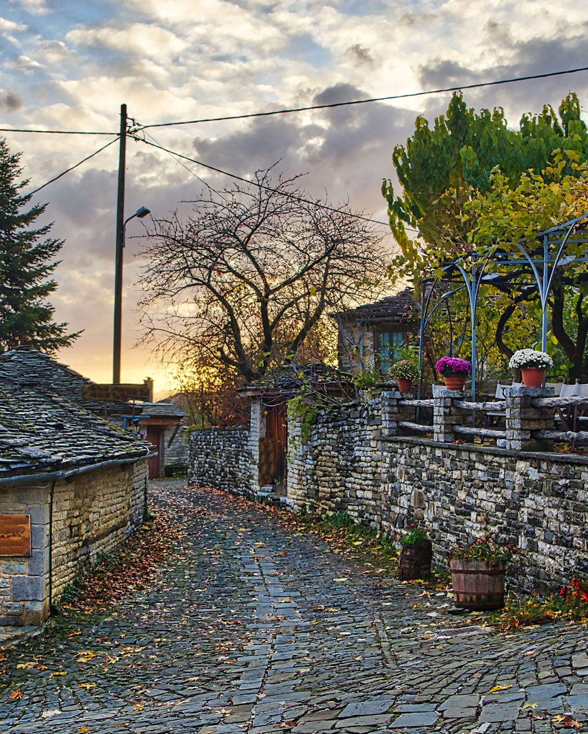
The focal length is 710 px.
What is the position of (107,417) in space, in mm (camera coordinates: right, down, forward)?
(-6229, 1690, 23547)

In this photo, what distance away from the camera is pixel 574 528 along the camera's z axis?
7172mm

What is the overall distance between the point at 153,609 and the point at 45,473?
2433 millimetres

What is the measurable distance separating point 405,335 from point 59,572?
51.2 feet

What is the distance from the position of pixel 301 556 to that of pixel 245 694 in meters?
6.44

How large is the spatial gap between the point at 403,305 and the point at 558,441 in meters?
14.2

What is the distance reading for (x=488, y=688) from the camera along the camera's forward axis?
4941 millimetres

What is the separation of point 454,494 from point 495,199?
5.26m

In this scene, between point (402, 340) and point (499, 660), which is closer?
point (499, 660)

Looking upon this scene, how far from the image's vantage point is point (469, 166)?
14.9 meters

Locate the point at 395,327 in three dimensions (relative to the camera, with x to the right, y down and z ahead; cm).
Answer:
(339, -133, 2355)

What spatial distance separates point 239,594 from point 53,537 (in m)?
2.72

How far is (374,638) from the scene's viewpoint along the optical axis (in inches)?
292

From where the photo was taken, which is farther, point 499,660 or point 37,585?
point 37,585

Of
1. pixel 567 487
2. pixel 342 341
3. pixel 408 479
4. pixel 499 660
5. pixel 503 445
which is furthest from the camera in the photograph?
pixel 342 341

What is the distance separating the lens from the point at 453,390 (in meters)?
11.1

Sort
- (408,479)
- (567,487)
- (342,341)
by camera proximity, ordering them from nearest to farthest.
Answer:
(567,487) → (408,479) → (342,341)

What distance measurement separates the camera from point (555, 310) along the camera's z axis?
45.1ft

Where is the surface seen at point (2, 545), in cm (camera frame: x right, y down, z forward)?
(-366, 225, 888)

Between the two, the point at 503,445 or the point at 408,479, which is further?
the point at 408,479

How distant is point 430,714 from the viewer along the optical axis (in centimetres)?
472

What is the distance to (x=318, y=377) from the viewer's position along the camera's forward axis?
56.6 feet

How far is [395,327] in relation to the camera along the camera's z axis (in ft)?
77.3
